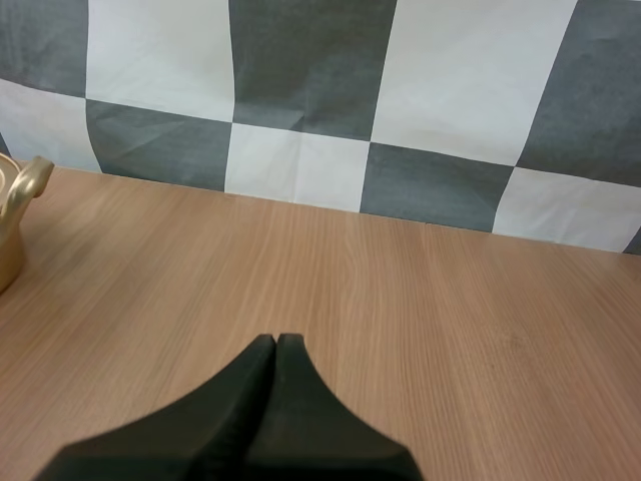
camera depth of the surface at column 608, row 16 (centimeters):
33.7
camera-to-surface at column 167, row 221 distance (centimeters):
38.2
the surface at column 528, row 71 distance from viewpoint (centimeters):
36.6
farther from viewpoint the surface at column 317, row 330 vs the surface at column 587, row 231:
surface at column 587, row 231
